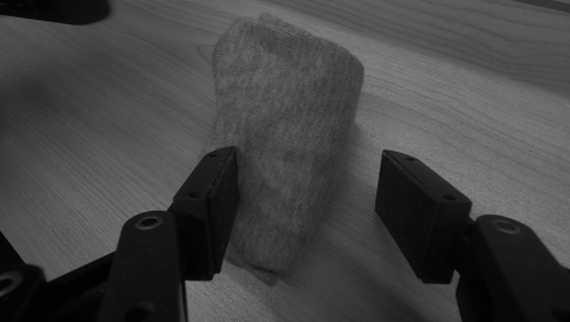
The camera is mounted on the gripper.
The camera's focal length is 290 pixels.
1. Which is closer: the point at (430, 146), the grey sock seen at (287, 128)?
In the comparison between the point at (430, 146) and the grey sock seen at (287, 128), the closer to the camera is the grey sock seen at (287, 128).
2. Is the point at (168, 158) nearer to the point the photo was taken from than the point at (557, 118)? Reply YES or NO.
NO
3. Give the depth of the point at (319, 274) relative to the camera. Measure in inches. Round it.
Relative to the camera, the point at (319, 274) sits at a depth of 4 inches.
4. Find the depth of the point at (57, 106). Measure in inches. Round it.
Along the camera's viewing axis, the point at (57, 106) is 7 inches out.
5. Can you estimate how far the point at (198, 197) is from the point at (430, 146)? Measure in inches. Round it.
From the point at (430, 146) to the point at (198, 197) it is 4 inches.
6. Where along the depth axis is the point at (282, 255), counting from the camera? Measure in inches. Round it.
Along the camera's viewing axis, the point at (282, 255) is 3 inches out.
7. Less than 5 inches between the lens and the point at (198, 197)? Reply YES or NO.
YES
